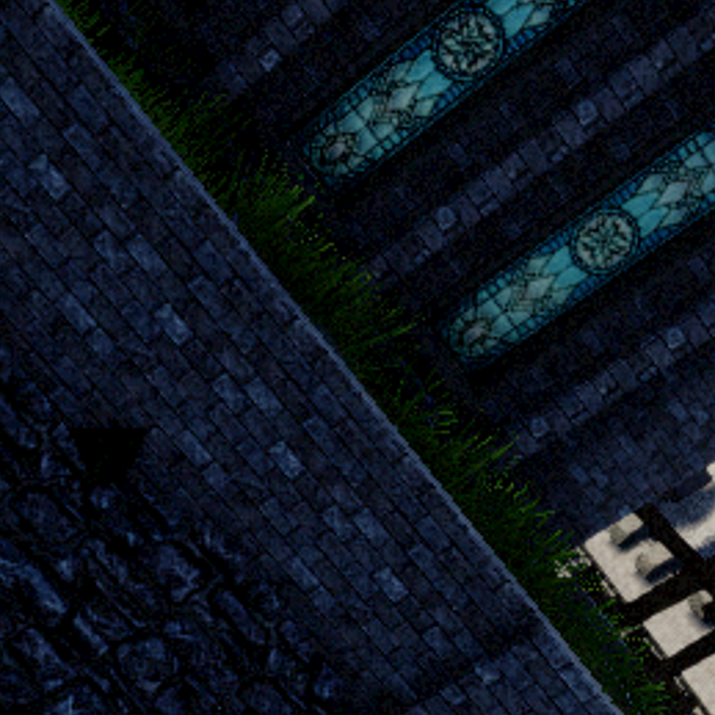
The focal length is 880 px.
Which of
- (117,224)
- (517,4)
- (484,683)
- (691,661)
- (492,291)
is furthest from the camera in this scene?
(691,661)

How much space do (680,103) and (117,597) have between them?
8681 mm

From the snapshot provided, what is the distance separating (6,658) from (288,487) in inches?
115

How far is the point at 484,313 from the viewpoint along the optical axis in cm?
1217

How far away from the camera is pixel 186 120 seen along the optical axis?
9.64 m

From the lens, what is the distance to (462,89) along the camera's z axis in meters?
11.3

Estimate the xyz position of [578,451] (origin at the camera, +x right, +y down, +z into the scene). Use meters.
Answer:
(2.85, 1.30, 12.87)

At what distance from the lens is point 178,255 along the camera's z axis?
6.84 meters

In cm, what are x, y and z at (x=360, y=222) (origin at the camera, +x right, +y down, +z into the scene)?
(-7, -168, 1137)

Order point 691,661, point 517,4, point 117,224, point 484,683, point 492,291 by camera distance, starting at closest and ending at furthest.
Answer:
point 117,224 < point 484,683 < point 517,4 < point 492,291 < point 691,661

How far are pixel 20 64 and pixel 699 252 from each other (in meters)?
8.69

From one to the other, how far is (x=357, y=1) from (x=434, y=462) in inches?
217

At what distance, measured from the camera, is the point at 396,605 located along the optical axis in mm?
7976

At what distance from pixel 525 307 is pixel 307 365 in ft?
18.4

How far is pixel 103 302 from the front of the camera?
22.5 feet

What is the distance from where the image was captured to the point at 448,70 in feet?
36.8

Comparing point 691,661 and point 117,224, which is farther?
point 691,661

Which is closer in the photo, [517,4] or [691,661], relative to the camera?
[517,4]

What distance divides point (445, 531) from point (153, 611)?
263cm

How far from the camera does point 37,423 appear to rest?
7.02m

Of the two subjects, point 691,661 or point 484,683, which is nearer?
point 484,683

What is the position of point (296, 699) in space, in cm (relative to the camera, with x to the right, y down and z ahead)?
(-60, 310, 794)

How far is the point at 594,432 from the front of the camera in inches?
505
